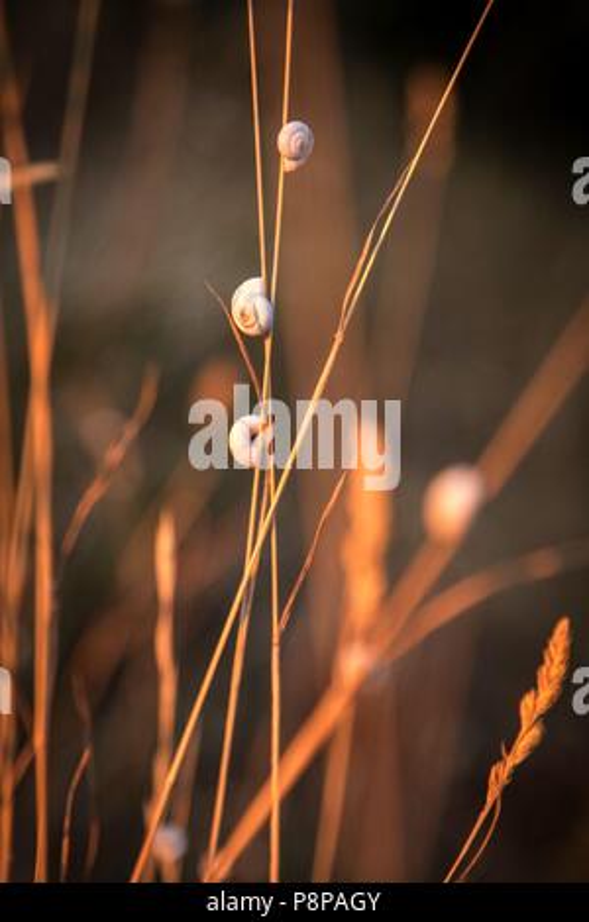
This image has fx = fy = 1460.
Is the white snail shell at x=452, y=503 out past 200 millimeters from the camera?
Yep
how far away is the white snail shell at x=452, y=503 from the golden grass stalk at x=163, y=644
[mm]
About 90 millimeters apart.
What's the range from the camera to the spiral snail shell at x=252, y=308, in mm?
The camera is 326 millimeters from the spiral snail shell at x=252, y=308.
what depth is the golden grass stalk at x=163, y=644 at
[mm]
Approximately 345 millimeters.
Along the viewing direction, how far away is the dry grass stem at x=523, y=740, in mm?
Looks like 312 millimeters.
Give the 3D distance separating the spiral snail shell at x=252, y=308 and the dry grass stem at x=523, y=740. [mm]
111 millimeters
